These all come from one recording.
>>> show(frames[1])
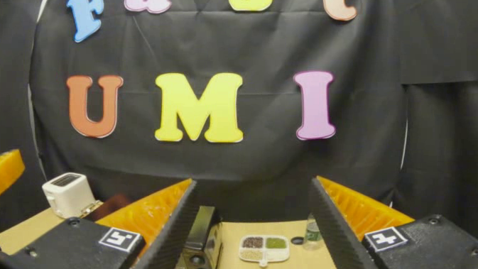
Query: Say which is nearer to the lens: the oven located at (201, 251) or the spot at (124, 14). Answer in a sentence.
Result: It looks like the oven located at (201, 251) is nearer.
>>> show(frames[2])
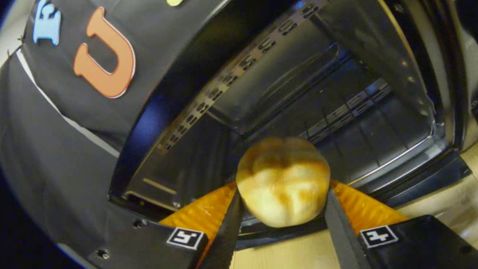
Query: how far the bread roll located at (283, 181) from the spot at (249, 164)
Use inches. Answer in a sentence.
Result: It's about 1.0 inches.
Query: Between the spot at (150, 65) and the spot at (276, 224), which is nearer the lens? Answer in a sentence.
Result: It looks like the spot at (276, 224) is nearer.
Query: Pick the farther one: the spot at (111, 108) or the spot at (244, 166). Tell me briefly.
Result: Looks like the spot at (111, 108).
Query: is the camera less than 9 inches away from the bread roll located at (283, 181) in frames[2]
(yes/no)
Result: yes
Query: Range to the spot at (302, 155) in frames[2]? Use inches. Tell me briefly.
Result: 4.8 inches or so.
